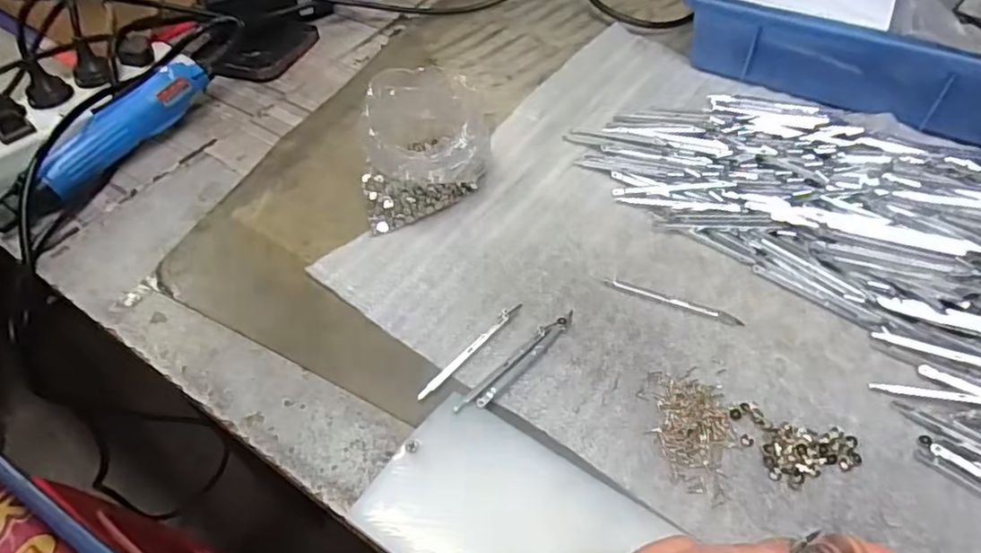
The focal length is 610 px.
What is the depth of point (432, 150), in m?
0.431
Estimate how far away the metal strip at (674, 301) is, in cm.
41.8
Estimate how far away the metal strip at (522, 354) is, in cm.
38.3
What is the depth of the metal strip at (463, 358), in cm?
39.1
